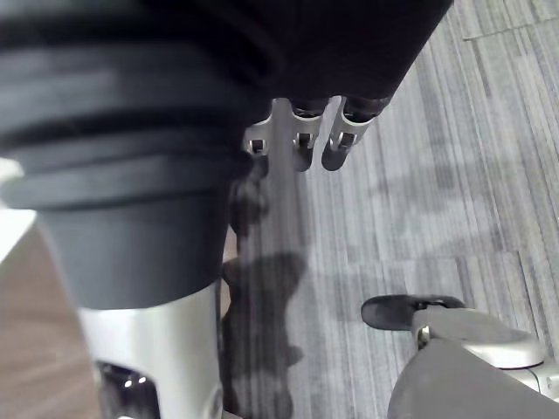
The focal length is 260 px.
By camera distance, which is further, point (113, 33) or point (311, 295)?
point (311, 295)

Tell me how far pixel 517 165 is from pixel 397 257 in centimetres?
29.2

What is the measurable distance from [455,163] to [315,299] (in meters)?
0.415

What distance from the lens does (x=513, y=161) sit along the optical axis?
520mm

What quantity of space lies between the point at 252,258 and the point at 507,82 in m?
0.680

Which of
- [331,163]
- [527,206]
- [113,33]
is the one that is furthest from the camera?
[527,206]

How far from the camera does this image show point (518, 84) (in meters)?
0.542

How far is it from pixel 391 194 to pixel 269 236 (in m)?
0.297

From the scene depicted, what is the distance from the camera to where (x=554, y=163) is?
1.629 ft

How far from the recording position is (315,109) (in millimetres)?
115

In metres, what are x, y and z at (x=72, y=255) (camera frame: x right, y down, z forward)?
(-0.036, 0.006, 0.048)

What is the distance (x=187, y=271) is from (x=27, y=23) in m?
0.049

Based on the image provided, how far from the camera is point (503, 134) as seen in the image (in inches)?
21.04

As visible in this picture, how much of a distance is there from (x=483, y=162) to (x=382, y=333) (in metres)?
0.406

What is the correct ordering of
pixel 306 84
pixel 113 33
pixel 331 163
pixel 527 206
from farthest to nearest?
1. pixel 527 206
2. pixel 331 163
3. pixel 306 84
4. pixel 113 33

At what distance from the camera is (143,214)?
4.9 cm

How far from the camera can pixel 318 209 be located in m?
0.627

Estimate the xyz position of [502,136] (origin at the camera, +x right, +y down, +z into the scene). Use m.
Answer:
(0.471, -0.170, 0.534)

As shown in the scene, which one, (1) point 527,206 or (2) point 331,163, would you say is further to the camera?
(1) point 527,206

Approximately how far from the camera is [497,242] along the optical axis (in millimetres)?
504

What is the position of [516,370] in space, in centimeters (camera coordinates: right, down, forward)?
(19.7, 12.2, 20.8)

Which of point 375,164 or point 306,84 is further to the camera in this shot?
point 375,164

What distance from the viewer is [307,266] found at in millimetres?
610
